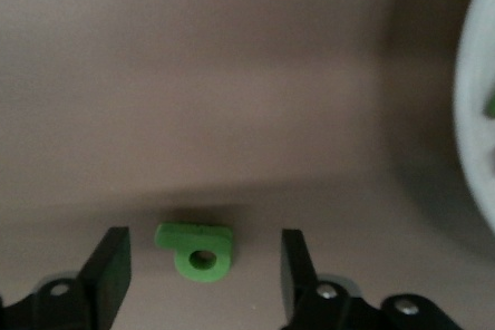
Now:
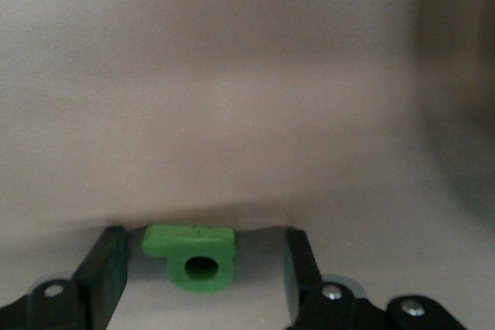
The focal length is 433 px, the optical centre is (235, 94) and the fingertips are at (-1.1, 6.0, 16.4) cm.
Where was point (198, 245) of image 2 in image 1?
[201, 241]
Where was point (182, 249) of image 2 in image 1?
[187, 243]
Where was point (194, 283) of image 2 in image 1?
[196, 272]
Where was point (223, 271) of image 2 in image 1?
[221, 262]
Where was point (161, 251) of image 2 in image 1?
[168, 245]
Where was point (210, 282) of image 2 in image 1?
[209, 271]
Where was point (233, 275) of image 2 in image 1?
[229, 266]
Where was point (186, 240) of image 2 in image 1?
[191, 236]
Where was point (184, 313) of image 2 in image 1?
[187, 297]
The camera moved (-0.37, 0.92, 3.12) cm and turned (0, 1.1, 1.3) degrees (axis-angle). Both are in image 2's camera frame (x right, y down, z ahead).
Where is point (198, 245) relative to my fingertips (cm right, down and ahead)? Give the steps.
Same point in image 1: (201, 241)
Lens distortion: small
With the camera's turn undone = (201, 241) rotated by (0, -1.1, -1.3) degrees = (196, 242)
Shift in y = 242 - 245 = -3 px, too small to triangulate
Estimated depth ~ 14.6 cm
Right of the camera = (x - centre x) * depth / focal length = (198 - 235) * 14.6 / 433 = -1.2 cm
Down from the camera = (y - centre y) * depth / focal length = (245 - 94) * 14.6 / 433 = 5.1 cm
From the fingertips = (right, down, depth) - fingertips = (-1.2, 5.1, 14.6) - (-1.1, 6.0, 16.4) = (-0.1, -0.9, -1.8) cm
Between the fingers? maybe
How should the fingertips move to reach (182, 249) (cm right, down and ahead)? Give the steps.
Same point in image 1: (187, 243)
Lens distortion: small
With the camera's turn undone = (187, 243) rotated by (0, -1.1, -1.3) degrees = (182, 244)
Shift in y = 244 - 249 = -5 px, too small to triangulate
Estimated depth ~ 14.7 cm
Right of the camera = (x - centre x) * depth / focal length = (182 - 235) * 14.7 / 433 = -1.8 cm
Down from the camera = (y - centre y) * depth / focal length = (249 - 94) * 14.7 / 433 = 5.3 cm
From the fingertips = (right, down, depth) - fingertips = (-1.8, 5.3, 14.7) - (-1.1, 6.0, 16.4) = (-0.7, -0.7, -1.7) cm
Between the fingers? yes
